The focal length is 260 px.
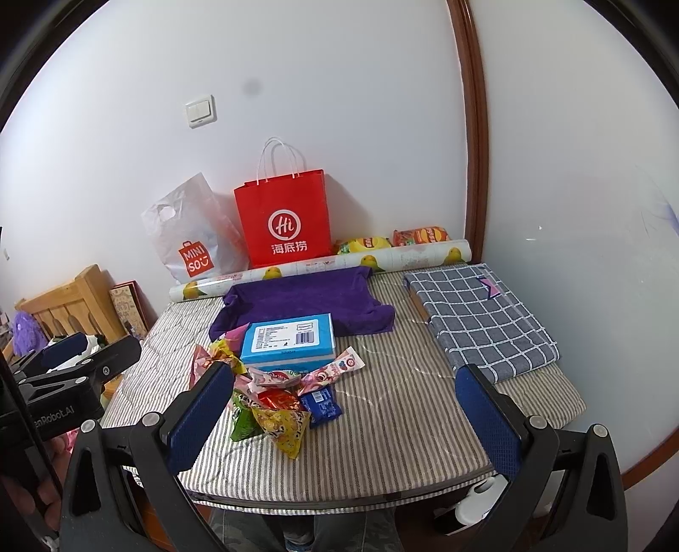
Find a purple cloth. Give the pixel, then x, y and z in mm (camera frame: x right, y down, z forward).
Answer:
(301, 299), at (-103, 23, 618)

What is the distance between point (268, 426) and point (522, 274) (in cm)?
68.5

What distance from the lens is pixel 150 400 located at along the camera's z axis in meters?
0.368

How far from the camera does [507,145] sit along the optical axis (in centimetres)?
52.2

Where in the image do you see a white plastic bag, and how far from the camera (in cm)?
[191, 234], 58.8 cm

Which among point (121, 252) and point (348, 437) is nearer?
point (348, 437)

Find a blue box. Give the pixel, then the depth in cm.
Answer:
[291,342], 41.4 cm

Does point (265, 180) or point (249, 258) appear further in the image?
point (249, 258)

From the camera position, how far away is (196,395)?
0.079 metres

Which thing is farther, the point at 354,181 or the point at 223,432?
the point at 354,181

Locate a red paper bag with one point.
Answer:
(284, 219)

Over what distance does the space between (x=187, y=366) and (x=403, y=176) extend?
745mm

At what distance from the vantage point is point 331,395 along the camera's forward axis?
1.219 ft

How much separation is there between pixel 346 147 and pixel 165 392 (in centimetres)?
73.5

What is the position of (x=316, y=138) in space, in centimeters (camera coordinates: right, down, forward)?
(-7.9, -41.5, 63.0)

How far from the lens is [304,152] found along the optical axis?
25.54 inches

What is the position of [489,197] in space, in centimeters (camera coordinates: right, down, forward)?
(44.4, -28.7, 68.5)

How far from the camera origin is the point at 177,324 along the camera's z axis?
0.577 metres

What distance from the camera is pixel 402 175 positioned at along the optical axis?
70.9 centimetres

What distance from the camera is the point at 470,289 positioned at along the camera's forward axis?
54.9 cm

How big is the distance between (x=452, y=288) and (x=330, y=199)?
1.389 feet

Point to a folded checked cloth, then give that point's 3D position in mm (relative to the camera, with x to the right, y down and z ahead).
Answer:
(480, 314), at (269, 49, 476)
